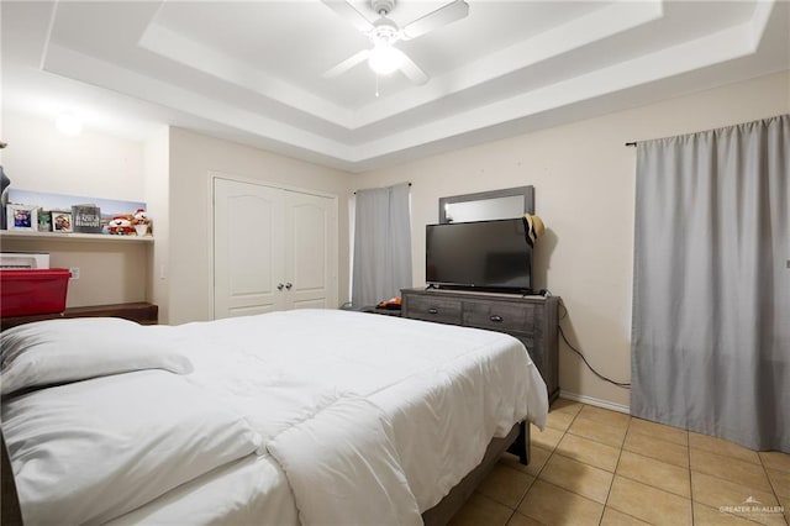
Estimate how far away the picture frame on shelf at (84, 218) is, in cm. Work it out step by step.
Opposite edges: (71, 218), (101, 218)
Real span ≈ 25.2 cm
Span in the image = 101 − 71 = 30 px
Focal length ≈ 340 px
Depth = focal length × real span ÷ span in the image = 340 × 25.2 ÷ 30 = 285.6 cm
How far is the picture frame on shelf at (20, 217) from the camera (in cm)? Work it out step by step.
Opposite edges: (6, 217), (38, 217)
Real span ≈ 24.7 cm
Span in the image = 38 − 6 = 32 px
Depth = focal length × real span ÷ span in the image = 340 × 24.7 ÷ 32 = 262.4 cm
